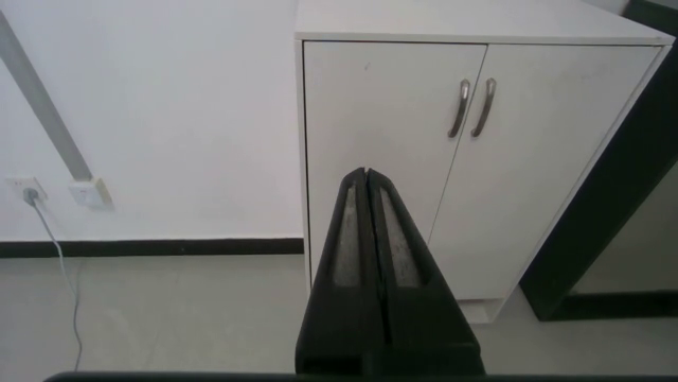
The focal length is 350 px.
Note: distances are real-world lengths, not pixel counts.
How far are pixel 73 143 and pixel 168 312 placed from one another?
0.522m

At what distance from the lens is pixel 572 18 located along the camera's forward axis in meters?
0.537

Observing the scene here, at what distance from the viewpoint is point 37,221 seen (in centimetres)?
104.0

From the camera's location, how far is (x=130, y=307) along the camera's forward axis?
1020mm

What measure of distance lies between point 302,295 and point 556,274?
721 millimetres

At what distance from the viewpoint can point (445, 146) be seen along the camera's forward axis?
1.895 ft

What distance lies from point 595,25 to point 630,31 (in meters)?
0.044

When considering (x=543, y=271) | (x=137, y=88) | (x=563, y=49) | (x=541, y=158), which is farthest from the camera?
(x=543, y=271)

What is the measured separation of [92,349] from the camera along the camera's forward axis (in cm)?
93.2

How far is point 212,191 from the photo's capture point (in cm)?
98.9

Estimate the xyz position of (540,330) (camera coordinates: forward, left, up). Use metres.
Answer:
(1.020, -0.602, -0.399)

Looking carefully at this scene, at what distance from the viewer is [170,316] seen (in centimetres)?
100.2

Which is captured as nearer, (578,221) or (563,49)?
(563,49)

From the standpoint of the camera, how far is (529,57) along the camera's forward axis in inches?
19.20

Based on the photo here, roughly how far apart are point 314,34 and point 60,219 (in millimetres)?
1036

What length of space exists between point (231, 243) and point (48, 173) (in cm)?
52.2

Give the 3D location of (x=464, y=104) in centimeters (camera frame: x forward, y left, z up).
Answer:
(51.4, -18.8, 13.5)

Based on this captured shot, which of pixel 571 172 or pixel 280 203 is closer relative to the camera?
pixel 571 172

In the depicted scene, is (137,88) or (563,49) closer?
(563,49)

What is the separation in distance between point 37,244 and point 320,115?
1.136 metres

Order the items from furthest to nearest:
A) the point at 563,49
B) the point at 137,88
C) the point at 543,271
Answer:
the point at 543,271
the point at 137,88
the point at 563,49

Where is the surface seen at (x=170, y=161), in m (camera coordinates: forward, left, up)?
(0.916, 0.443, 0.089)

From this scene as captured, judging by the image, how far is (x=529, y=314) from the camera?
1052mm
